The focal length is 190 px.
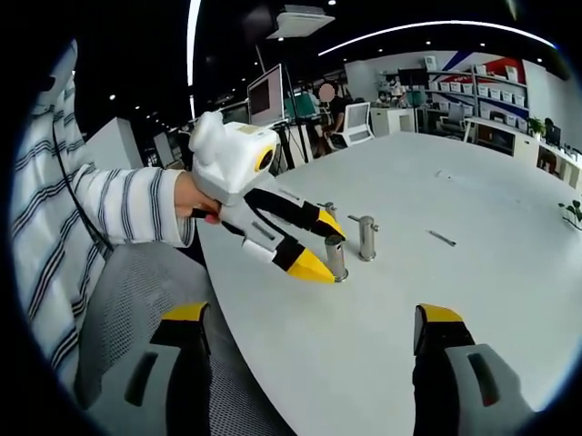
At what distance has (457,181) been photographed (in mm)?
378

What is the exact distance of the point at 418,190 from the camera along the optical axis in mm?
385

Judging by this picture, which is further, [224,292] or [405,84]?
[405,84]

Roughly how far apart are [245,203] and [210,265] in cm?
21.7

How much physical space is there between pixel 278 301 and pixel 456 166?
62.7 cm

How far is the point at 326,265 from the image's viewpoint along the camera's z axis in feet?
0.89

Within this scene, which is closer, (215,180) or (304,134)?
(215,180)

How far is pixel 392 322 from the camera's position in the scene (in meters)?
0.17

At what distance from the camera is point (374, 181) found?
468mm

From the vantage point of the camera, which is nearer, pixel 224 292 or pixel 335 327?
pixel 335 327

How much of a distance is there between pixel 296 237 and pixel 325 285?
0.12m

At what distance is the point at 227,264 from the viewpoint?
324 millimetres

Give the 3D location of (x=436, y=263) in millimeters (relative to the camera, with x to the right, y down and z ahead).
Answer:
(187, 57, 217)

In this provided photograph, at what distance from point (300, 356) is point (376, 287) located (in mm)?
123

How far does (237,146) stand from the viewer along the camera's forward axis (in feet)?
0.47

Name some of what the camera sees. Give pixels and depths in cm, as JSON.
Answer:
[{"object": "pins", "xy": [336, 259], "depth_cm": 22.2}]

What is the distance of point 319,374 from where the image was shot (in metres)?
0.15

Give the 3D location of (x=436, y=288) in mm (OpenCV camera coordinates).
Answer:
(167, 82, 189)
